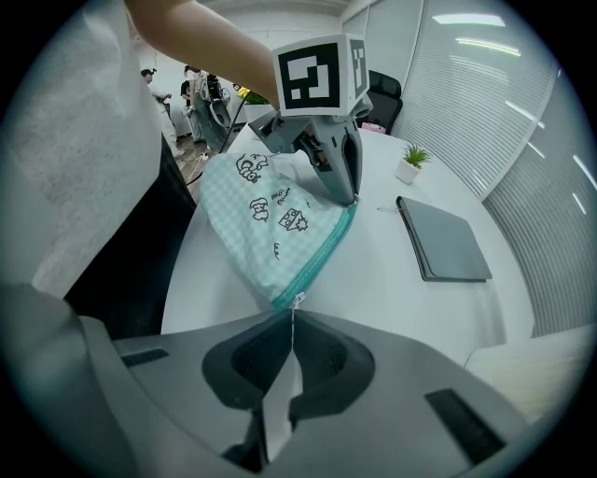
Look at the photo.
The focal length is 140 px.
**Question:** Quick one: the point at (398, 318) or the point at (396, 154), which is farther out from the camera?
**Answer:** It's the point at (396, 154).

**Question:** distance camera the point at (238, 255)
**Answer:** Depth: 129 mm.

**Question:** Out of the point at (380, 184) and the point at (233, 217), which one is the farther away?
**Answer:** My answer is the point at (380, 184).

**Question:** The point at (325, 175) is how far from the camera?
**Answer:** 164 mm.

